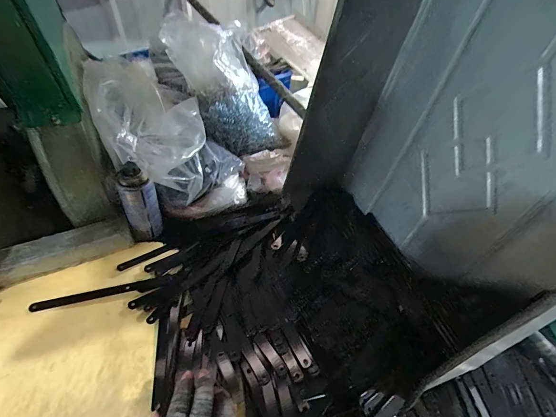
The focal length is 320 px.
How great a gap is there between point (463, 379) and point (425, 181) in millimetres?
287

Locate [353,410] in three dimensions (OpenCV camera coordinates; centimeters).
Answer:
(9.6, 25.7, 40.8)

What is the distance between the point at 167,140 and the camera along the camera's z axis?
1.867 ft

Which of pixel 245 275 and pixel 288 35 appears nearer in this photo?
pixel 245 275

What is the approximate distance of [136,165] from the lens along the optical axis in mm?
519

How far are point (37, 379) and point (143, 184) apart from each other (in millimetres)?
300

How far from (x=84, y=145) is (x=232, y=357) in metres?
0.412

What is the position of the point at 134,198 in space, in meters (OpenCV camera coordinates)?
(-0.244, -0.016, 0.549)

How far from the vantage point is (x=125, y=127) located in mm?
558

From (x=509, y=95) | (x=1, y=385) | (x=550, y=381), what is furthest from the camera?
(x=550, y=381)

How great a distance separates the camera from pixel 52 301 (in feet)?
1.665

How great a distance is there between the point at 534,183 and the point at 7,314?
2.414ft

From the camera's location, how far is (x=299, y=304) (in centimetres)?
48.2

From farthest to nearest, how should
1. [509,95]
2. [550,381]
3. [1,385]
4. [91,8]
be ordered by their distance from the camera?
[91,8] → [550,381] → [1,385] → [509,95]

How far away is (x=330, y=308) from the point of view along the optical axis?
47.1 centimetres

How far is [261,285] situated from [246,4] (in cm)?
100.1

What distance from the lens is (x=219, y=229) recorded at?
619 mm

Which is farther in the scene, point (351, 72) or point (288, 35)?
point (288, 35)

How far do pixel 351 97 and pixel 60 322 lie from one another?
57.7cm

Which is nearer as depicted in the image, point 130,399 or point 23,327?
point 130,399

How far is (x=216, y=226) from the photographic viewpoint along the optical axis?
626mm

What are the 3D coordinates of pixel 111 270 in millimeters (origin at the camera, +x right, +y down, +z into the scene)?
(-284, 107, 552)

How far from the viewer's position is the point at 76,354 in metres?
0.461
